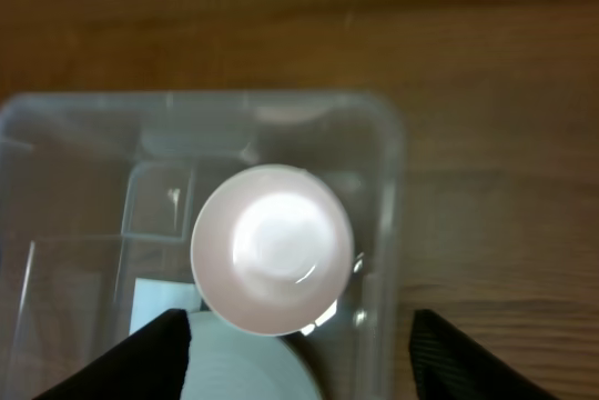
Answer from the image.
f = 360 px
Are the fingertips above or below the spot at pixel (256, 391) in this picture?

above

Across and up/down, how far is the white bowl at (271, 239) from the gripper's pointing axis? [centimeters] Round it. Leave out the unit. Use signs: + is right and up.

-2, -7

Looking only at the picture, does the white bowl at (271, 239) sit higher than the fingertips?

yes

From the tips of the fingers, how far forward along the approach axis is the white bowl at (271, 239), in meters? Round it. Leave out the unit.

0.17

